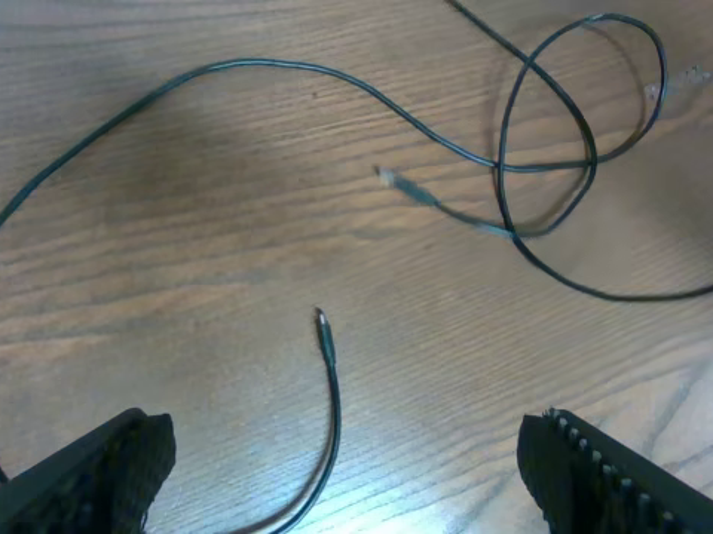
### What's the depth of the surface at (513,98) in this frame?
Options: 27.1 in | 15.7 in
15.7 in

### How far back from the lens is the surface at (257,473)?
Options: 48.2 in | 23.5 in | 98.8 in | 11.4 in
11.4 in

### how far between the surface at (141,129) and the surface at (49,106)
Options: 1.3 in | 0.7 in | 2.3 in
2.3 in

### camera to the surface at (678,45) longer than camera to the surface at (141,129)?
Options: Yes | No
Yes

